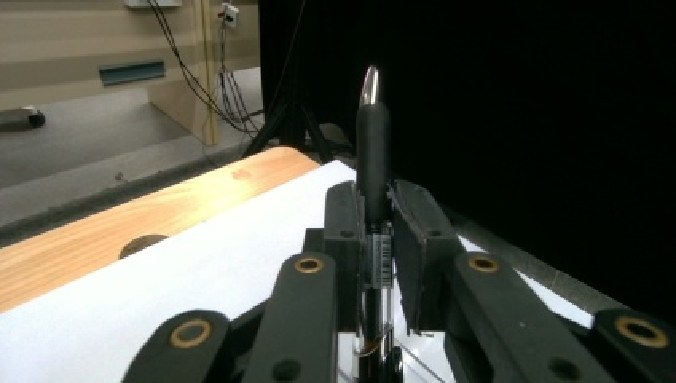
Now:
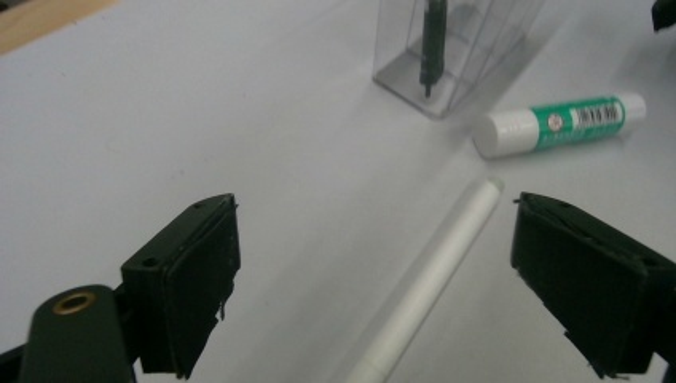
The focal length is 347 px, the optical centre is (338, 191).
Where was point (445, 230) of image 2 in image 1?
out of view
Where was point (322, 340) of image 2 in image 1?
out of view
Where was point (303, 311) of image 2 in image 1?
out of view
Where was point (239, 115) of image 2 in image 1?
out of view
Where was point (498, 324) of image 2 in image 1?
out of view
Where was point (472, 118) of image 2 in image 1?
out of view
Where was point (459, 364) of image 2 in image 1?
out of view
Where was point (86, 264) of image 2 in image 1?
out of view
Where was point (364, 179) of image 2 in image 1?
out of view
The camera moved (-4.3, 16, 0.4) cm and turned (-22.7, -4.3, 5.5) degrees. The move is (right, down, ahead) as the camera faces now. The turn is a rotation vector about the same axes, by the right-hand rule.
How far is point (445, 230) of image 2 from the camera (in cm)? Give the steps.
Match in image 1: out of view, so can't triangulate
Depth by eye ≈ 18.5 cm
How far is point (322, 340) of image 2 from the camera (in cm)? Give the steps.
Match in image 1: out of view, so can't triangulate
Depth by eye ≈ 15.6 cm
